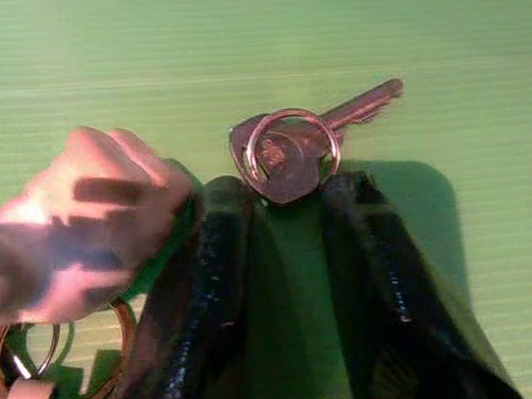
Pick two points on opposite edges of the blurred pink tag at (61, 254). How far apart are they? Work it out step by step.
Actual size ~ 2.7 cm
Edge pixels: (20, 194), (99, 308)
Apparent size = sqrt((99 - 20)**2 + (308 - 194)**2) = 139 px
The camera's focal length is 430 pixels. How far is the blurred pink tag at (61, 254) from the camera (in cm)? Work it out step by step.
Depth = focal length * actual size / apparent size = 430 * 2.7 / 139 = 8.4 cm
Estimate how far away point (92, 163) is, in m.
0.083
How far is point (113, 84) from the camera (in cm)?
11.8
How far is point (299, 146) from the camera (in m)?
0.103
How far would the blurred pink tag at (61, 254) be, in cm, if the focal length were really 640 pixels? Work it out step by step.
Depth = focal length * actual size / apparent size = 640 * 2.7 / 139 = 12.4 cm
